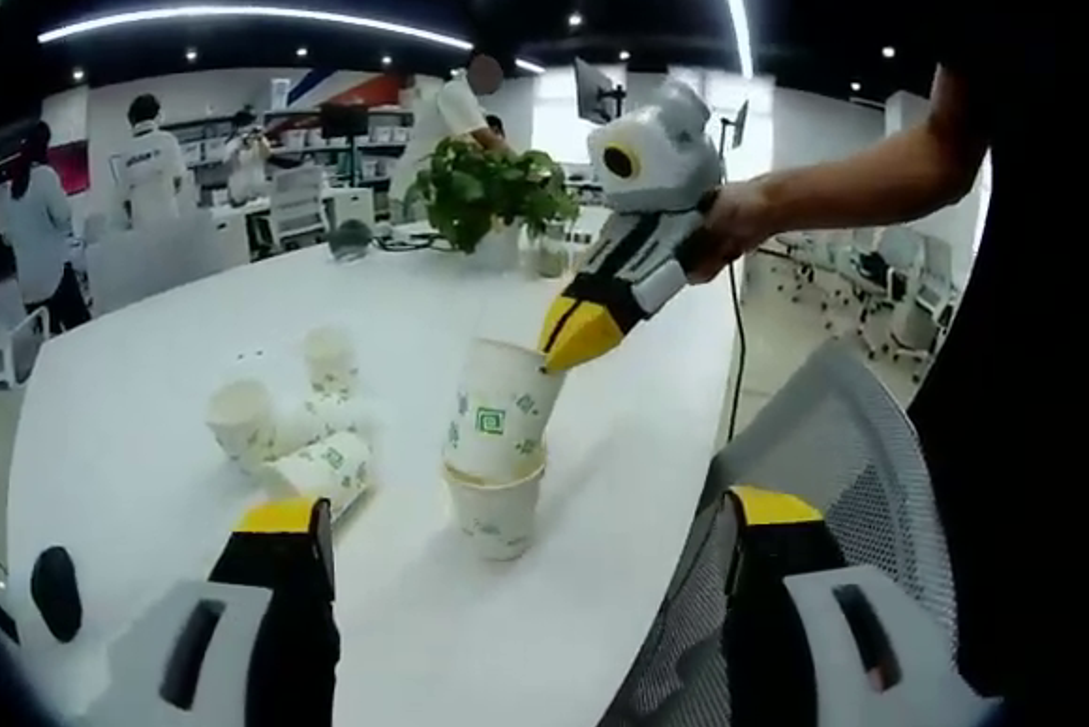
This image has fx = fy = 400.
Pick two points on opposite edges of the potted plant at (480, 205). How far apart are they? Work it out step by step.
Real size ≈ 28.7 cm
Opposite edges: (446, 240), (534, 152)
Size in pixels = √((534 − 446)² + (240 − 152)²) = 124 px
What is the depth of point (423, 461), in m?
0.360
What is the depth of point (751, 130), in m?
4.487
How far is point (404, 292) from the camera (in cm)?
79.5
